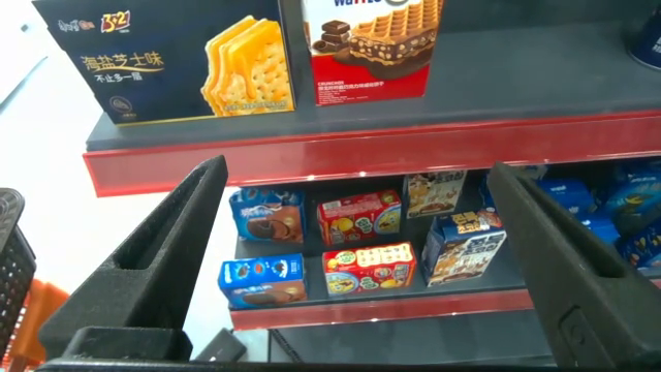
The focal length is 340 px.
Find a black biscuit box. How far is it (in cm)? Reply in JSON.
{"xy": [170, 62], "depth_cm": 25.2}
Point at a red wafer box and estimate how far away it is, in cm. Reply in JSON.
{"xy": [372, 47], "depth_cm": 25.8}
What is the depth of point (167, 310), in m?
0.085
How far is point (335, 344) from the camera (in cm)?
93.9
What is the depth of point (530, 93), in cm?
30.2
